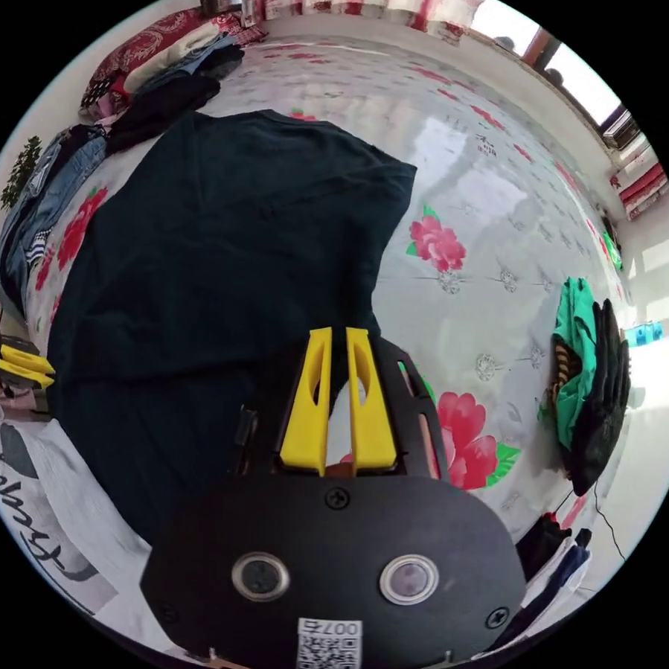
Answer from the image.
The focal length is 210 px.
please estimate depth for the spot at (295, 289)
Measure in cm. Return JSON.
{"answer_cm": 20.0}

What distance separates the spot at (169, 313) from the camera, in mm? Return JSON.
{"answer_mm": 180}

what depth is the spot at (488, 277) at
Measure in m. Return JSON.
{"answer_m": 0.234}

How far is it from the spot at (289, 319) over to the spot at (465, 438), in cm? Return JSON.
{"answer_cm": 24.2}

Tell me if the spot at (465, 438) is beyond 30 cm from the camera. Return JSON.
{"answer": false}

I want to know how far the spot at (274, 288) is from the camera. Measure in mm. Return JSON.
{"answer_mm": 198}

